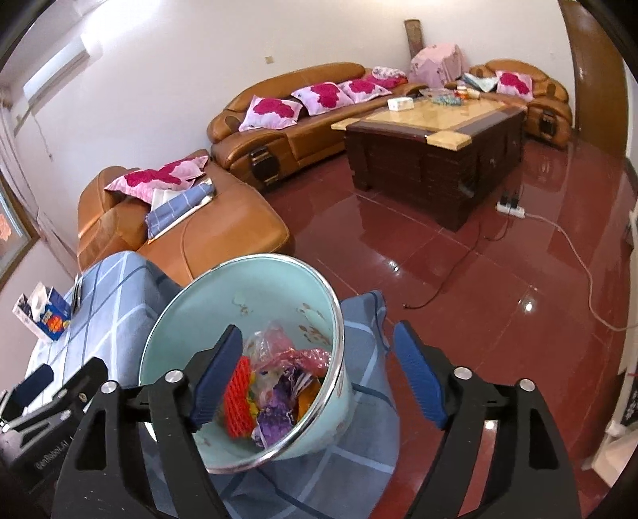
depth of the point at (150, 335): 22 cm
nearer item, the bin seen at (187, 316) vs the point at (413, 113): The bin seen at (187, 316)
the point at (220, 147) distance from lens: 179 cm
